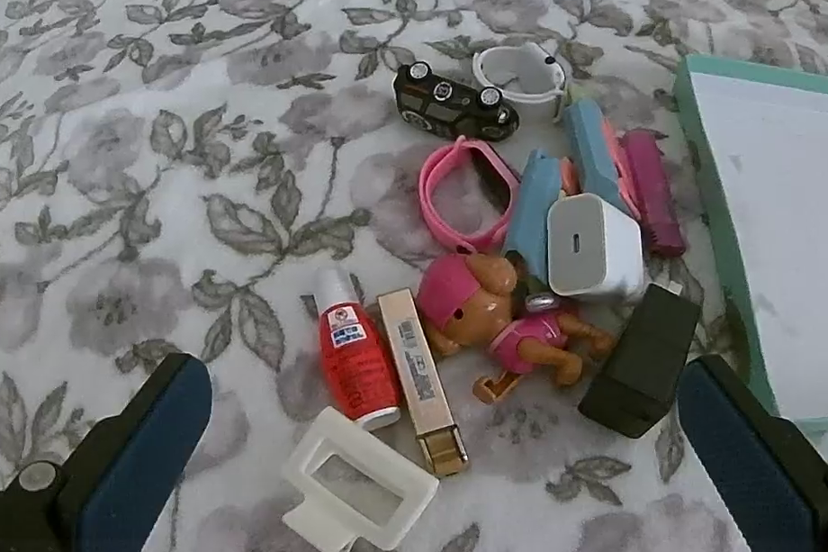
From the viewpoint of the camera, is the red bottle to the right or left of the shallow teal-rimmed white tray seen at column 719, row 212?
Answer:
left
is the shallow teal-rimmed white tray seen at column 719, row 212 left or right of the gold tube in this picture?
Answer:
right
Someone wants to drag the black toy car to the white charger seen at column 595, row 246. Do they drag it right or left in the picture?
Answer:
right
Someone wants to drag the pink toy dog to the black charger seen at column 640, row 361. Do they drag it right or left in the picture?
Answer:
right
